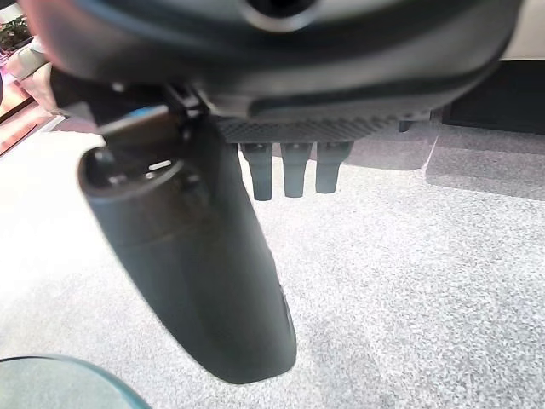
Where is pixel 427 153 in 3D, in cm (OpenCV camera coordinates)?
(37.2, -14.8, 61.1)

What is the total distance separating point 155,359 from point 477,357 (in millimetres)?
549

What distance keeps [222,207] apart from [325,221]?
534 millimetres

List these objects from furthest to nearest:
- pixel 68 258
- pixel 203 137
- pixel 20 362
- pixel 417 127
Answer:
pixel 68 258 > pixel 417 127 > pixel 20 362 > pixel 203 137

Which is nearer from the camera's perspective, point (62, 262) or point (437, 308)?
point (437, 308)

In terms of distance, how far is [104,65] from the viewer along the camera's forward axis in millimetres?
49

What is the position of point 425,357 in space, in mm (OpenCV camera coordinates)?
(218, 202, 362)

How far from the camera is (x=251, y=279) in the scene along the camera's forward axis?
0.080 meters

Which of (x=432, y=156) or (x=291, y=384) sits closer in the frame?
(x=291, y=384)

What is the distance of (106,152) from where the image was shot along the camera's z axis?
61 mm

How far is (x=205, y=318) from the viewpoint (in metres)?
0.076

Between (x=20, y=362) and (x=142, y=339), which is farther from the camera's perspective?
(x=142, y=339)

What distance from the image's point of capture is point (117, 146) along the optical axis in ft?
0.192

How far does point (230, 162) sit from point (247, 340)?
0.191ft

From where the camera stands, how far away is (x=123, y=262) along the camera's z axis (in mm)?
66

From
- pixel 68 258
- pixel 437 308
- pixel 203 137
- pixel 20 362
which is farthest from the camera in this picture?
pixel 68 258

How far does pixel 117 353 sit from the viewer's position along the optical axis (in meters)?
0.553

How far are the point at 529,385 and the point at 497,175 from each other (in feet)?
1.239

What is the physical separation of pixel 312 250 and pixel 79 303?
2.133 ft

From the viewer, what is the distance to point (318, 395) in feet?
1.255

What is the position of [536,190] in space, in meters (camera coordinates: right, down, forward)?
(0.479, -0.045, 0.453)

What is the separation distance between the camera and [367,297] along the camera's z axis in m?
0.443

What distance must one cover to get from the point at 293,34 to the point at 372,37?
1.5 cm
